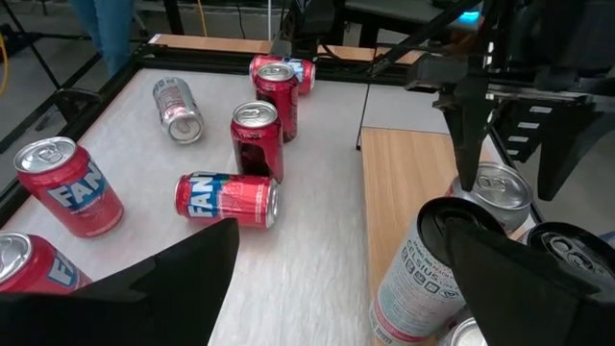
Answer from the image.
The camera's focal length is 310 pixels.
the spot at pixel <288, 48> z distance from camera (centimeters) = 68
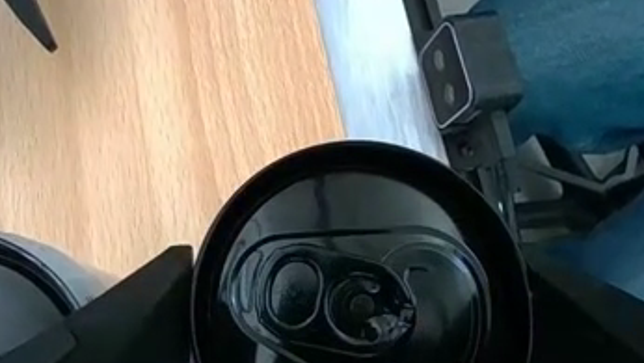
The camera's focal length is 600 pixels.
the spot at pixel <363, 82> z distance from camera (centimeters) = 31
